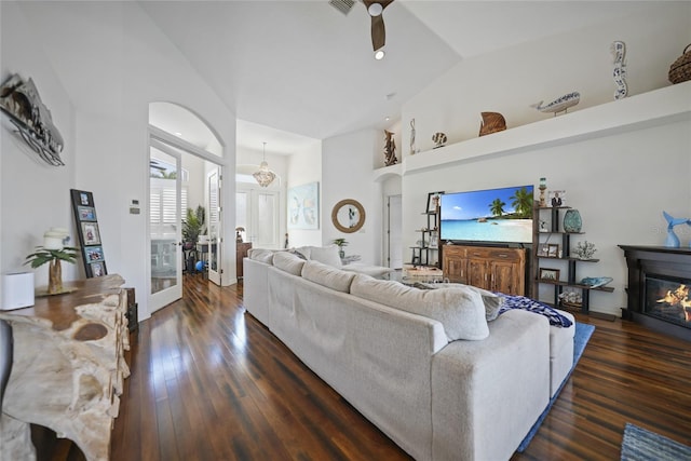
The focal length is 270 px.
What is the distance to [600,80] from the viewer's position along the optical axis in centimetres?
360

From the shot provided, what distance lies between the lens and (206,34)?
3410 mm

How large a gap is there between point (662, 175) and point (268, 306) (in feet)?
15.7

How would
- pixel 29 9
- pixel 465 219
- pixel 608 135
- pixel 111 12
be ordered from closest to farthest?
pixel 29 9, pixel 111 12, pixel 608 135, pixel 465 219

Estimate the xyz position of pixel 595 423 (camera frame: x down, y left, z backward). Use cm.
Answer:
(113, -147, -158)

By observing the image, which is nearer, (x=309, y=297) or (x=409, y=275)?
(x=309, y=297)

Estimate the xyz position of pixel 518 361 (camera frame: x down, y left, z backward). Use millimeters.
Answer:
(646, -857, -1333)

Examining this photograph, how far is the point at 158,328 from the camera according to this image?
10.2ft

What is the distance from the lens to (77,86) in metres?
2.66

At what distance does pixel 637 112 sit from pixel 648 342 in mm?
2484

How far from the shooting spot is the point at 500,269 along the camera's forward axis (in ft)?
13.4

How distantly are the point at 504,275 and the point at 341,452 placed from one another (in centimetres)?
362

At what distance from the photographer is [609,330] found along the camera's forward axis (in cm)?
298

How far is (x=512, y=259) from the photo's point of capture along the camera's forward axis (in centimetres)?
399

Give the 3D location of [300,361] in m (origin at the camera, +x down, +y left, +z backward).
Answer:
(1.14, 0.39, -2.35)

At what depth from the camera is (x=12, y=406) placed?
110 centimetres

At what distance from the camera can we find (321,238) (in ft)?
24.1

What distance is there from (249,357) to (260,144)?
6.53 m

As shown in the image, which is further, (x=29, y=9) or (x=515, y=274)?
(x=515, y=274)

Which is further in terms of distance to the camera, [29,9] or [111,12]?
[111,12]

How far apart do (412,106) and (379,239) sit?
10.4 ft

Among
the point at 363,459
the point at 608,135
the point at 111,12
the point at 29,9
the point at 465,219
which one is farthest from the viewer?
the point at 465,219

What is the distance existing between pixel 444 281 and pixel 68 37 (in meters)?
4.82
